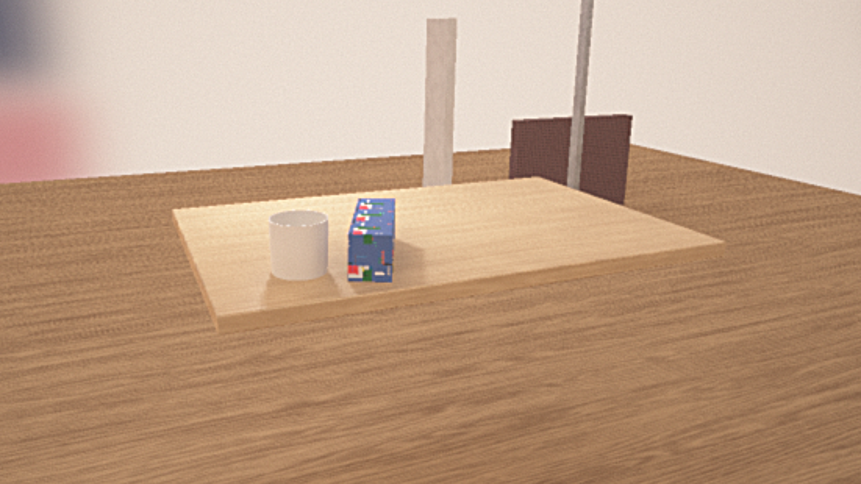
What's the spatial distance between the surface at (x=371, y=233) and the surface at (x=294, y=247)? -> About 122 mm.
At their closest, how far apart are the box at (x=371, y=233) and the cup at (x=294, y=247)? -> About 35 mm.
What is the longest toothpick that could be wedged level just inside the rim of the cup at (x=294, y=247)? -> About 95 mm.
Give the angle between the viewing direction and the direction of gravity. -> About 72°.
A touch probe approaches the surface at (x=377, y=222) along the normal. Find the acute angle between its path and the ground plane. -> About 90°.
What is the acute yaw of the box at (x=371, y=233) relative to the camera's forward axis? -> About 2°.
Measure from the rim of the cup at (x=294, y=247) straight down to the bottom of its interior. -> About 84 mm.
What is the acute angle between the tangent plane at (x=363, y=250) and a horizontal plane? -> About 90°.
